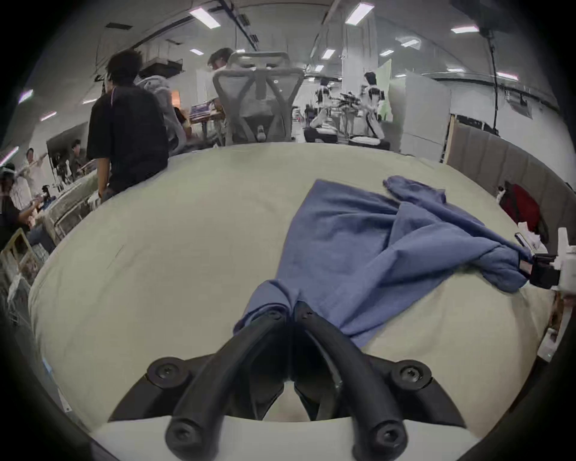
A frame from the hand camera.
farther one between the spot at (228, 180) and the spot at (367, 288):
the spot at (228, 180)
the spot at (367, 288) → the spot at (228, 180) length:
41.1 centimetres
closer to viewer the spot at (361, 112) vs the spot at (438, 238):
the spot at (438, 238)
